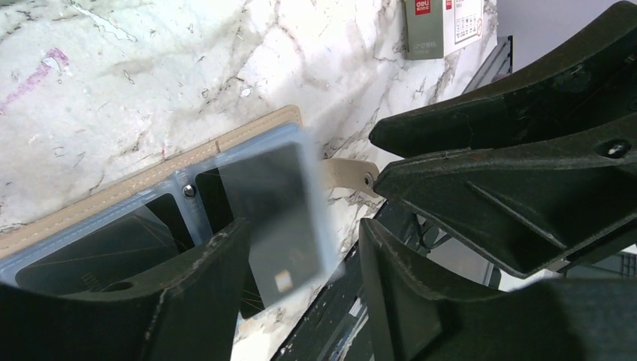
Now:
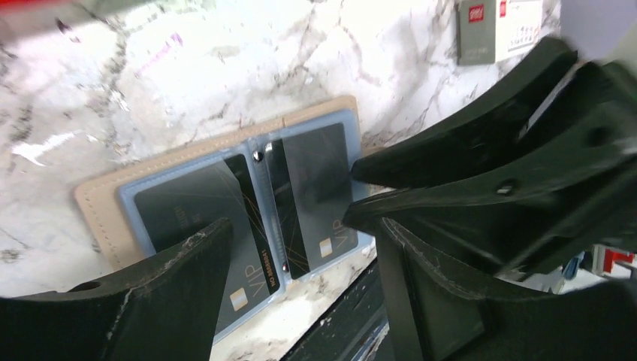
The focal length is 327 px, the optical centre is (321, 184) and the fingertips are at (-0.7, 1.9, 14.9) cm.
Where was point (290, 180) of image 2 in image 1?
[232, 213]
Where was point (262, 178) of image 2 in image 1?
[197, 215]
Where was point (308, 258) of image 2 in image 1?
[261, 294]
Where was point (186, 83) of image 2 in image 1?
[81, 114]
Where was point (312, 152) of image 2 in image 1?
[256, 175]
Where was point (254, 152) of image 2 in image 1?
[185, 186]
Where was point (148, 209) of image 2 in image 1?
[40, 286]
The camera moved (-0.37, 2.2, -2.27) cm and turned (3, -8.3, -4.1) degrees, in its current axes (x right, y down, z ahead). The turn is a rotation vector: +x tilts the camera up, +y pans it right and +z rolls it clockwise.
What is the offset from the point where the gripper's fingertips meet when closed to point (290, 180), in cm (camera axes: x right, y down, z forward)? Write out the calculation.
Match in image 1: (232, 213)
Lens distortion: small
Corrected for the turn = (232, 213) rotated by (-3, 8.3, 4.1) degrees = (279, 225)
Shift in y = 225 - 180 = 45 px
Pixels from centre = 225 - 184 = 41 px
Depth = (focal length · move down - pixels from centre · move ahead) / shift = (327 · 2.2 - 41 · (-2.27)) / 45 = (719.4 - (-93.07)) / 45 = 812.47 / 45 = 18.1 cm
Right of the camera = (x - centre x) · depth / focal length = (290 - 321) · 18.1 / 327 = -1.7 cm
Down from the camera = (y - centre y) · depth / focal length = (180 - 184) · 18.1 / 327 = -0.2 cm
Offset = (right, down, depth) - fingertips = (-1.7, -0.2, 18.1) - (-0.7, 1.9, 14.9) = (-1.0, -2.1, 3.2) cm
Between the fingers? no
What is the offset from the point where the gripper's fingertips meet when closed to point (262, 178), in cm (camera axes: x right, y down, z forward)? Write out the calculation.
Match in image 1: (197, 215)
Lens distortion: small
Corrected for the turn = (197, 215) rotated by (-3, 8.3, 4.1) degrees = (246, 224)
Shift in y = 224 - 178 = 46 px
Pixels from centre = 224 - 184 = 40 px
Depth = (focal length · move down - pixels from centre · move ahead) / shift = (327 · 2.2 - 40 · (-2.27)) / 46 = (719.4 - (-90.8)) / 46 = 810.2 / 46 = 17.6 cm
Right of the camera = (x - centre x) · depth / focal length = (262 - 321) · 17.6 / 327 = -3.2 cm
Down from the camera = (y - centre y) · depth / focal length = (178 - 184) · 17.6 / 327 = -0.3 cm
Offset = (right, down, depth) - fingertips = (-3.2, -0.3, 17.6) - (-0.7, 1.9, 14.9) = (-2.5, -2.2, 2.7) cm
Between the fingers? no
